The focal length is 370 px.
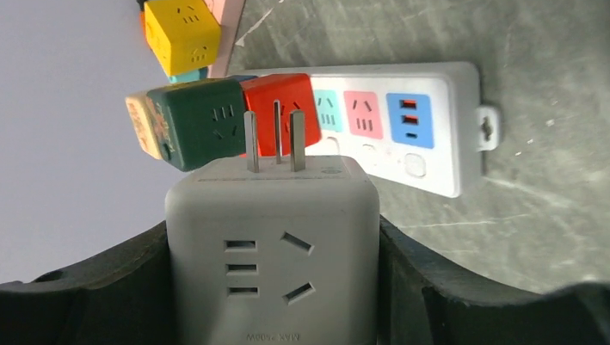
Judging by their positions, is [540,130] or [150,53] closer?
[540,130]

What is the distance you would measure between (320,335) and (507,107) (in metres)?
0.18

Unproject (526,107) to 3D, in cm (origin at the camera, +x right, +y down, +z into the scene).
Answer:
(12.1, -3.5, 20.3)

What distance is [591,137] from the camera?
0.604ft

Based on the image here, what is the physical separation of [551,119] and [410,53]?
0.10 meters

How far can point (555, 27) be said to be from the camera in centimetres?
17.7

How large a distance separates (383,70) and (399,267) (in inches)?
7.11

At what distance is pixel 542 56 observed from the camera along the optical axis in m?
0.19

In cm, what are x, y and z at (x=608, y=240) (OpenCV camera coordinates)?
(16.1, 3.6, 19.7)

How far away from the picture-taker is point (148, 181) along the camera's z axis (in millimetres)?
642

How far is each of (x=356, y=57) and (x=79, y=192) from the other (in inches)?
20.28

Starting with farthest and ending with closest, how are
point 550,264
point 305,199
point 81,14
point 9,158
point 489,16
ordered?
1. point 81,14
2. point 9,158
3. point 550,264
4. point 489,16
5. point 305,199

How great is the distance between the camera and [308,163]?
0.13 metres

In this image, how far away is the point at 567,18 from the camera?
172 mm

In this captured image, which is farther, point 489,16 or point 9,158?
point 9,158

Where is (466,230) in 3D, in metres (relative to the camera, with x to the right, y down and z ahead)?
(0.118, 0.042, 0.272)

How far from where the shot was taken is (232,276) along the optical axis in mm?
98

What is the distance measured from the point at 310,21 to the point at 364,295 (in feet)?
0.89

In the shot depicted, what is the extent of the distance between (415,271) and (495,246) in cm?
20.5

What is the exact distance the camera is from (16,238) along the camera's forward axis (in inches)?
21.42

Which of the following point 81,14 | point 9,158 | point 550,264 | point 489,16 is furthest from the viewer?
point 81,14

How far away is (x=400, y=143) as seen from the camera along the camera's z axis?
0.811 feet

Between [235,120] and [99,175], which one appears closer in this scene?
[235,120]
